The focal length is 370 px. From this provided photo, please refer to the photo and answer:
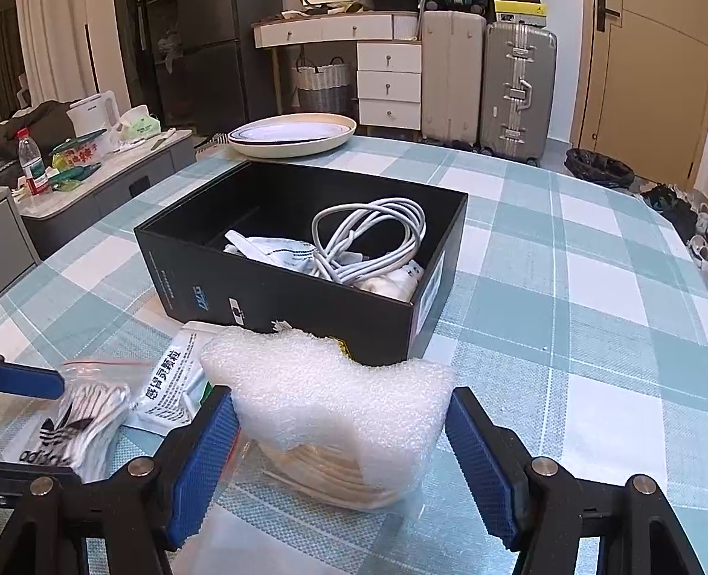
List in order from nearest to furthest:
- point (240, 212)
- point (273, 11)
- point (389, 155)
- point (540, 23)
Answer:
point (240, 212) → point (389, 155) → point (540, 23) → point (273, 11)

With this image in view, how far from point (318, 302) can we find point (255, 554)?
0.118 meters

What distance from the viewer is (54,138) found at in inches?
49.65

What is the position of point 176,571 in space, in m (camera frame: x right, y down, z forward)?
(-0.078, 0.126, 0.114)

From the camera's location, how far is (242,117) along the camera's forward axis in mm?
2106

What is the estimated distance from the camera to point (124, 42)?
6.759ft

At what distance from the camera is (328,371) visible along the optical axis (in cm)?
11.3

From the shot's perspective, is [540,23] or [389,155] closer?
[389,155]

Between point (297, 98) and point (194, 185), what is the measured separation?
1.937 metres

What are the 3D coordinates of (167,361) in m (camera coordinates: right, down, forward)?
(-0.114, 0.044, 0.202)

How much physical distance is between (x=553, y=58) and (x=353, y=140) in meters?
1.430

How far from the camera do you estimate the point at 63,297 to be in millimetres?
265

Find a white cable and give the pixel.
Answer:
[373,239]

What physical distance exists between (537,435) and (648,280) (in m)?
0.227

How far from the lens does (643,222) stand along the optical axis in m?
0.363

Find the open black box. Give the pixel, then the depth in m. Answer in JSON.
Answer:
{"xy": [276, 300], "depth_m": 0.174}

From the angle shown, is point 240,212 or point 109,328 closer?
point 109,328

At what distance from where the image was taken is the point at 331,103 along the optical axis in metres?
1.930

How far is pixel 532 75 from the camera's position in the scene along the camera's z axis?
136.9 centimetres
